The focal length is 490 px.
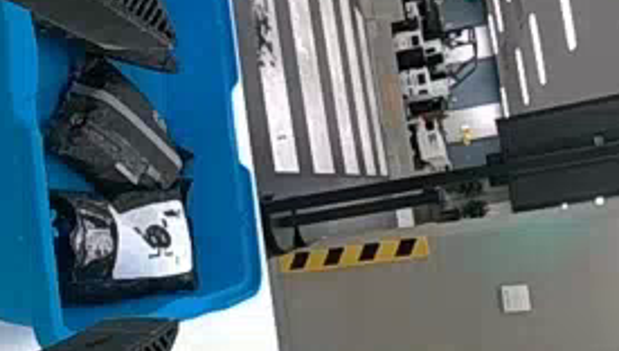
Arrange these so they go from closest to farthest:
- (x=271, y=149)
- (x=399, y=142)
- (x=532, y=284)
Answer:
(x=532, y=284) → (x=271, y=149) → (x=399, y=142)

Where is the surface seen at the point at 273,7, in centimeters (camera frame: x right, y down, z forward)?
(-21.0, -101.6, 299.9)

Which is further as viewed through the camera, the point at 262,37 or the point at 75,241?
the point at 262,37

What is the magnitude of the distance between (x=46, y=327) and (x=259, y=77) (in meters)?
2.56

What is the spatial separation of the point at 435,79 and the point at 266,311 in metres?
9.72

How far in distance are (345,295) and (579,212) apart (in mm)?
1243

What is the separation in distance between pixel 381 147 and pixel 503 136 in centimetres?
480.9

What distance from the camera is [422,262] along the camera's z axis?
240.1 centimetres

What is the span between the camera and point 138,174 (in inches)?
14.99

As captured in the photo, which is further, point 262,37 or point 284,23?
point 284,23

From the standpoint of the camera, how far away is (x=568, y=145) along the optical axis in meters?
1.56

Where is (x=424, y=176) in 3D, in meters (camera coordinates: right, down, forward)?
(0.400, 0.004, 1.668)

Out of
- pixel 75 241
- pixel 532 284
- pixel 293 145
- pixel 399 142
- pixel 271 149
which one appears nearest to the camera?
pixel 75 241

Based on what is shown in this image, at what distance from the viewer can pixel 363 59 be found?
19.932 feet

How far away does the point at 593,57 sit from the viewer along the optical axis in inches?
208.36

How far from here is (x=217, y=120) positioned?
473 millimetres

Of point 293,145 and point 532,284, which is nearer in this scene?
point 532,284

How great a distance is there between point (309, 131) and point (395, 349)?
5.088ft

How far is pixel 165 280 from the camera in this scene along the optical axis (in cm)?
36.9

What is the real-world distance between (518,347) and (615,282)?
1.771 feet

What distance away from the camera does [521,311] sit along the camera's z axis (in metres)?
2.24

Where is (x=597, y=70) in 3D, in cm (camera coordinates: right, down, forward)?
(326.0, -118.7, 524.1)

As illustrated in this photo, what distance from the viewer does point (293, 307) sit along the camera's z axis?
2.61 m
